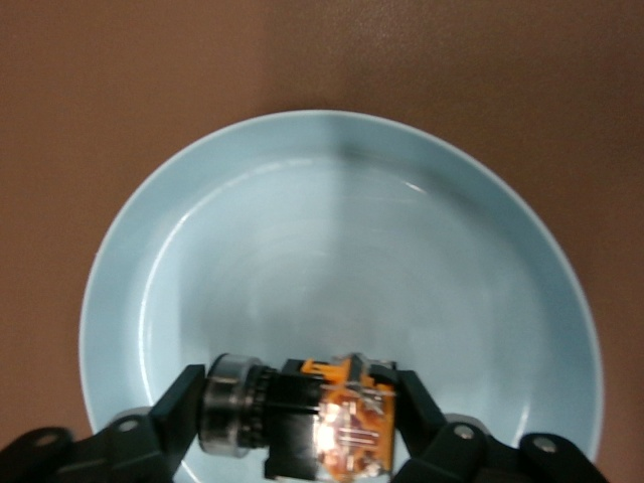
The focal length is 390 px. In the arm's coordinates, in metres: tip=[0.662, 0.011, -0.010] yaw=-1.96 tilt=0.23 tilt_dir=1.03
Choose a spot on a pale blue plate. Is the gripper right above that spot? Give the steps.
Pale blue plate: pixel (332, 230)
Spot straight below the gripper: (300, 393)
Error right in the image ≈ 0.017 m
Error up in the image ≈ 0.069 m
Image right, in the arm's axes = (cos(yaw), sin(yaw)) = (cos(-1.96), sin(-1.96)) = (-0.379, -0.925)
Image up, in the arm's axes = (-sin(yaw), cos(yaw)) = (0.925, -0.379)
Move = error right × image right + error up × image up = 0.017 × (-0.379, -0.925) + 0.069 × (0.925, -0.379) = (0.057, -0.042) m
Goal = tip + move = (0.662, 0.011) + (0.057, -0.042) = (0.719, -0.031) m
Length of the move = √(0.057² + (-0.042)²) = 0.071 m
Lined up (within 0.02 m)? 0.071 ≥ 0.02, so no
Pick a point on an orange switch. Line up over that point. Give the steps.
Orange switch: pixel (301, 417)
Spot straight below the gripper: (300, 393)
Error right in the image ≈ 0.013 m
Error up in the image ≈ 0.012 m, after correcting for the viewing angle (in raw pixels, the point is below the landing spot)
Image right, in the arm's axes = (cos(yaw), sin(yaw)) = (cos(-1.96), sin(-1.96)) = (-0.379, -0.925)
Image up, in the arm's axes = (-sin(yaw), cos(yaw)) = (0.925, -0.379)
Move = error right × image right + error up × image up = 0.013 × (-0.379, -0.925) + 0.012 × (0.925, -0.379) = (0.006, -0.017) m
Goal = tip + move = (0.662, 0.011) + (0.006, -0.017) = (0.668, -0.006) m
Length of the move = √(0.006² + (-0.017)²) = 0.018 m
Lined up already (within 0.02 m)? 0.018 < 0.02, so yes
